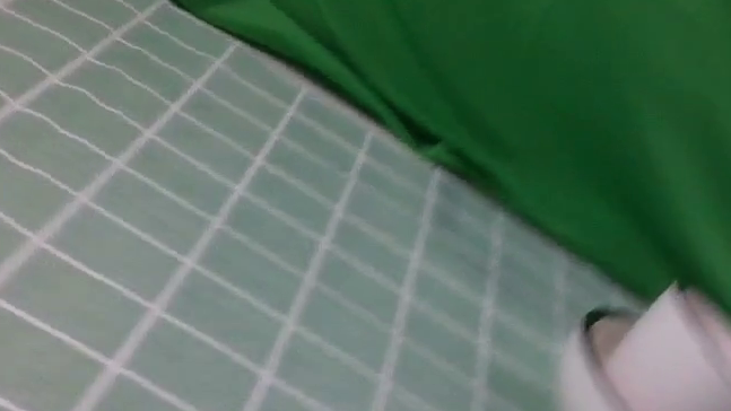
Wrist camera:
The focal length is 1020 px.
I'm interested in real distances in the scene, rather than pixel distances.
From pixel [498, 53] to pixel [588, 35] it is 0.055 m.
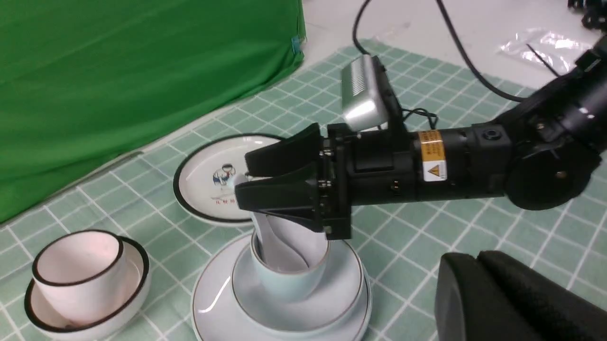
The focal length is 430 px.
From pixel [200, 231] to pixel [260, 309] it is 0.148 m.
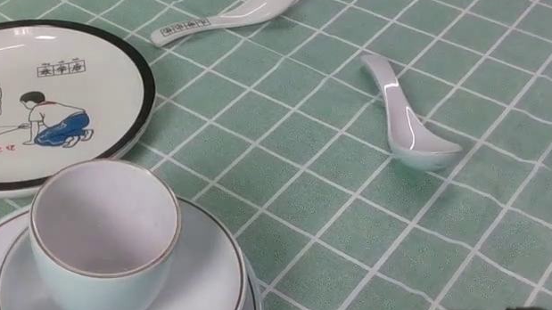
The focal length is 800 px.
From pixel [73, 150] to pixel [518, 158] it is 0.296 m.
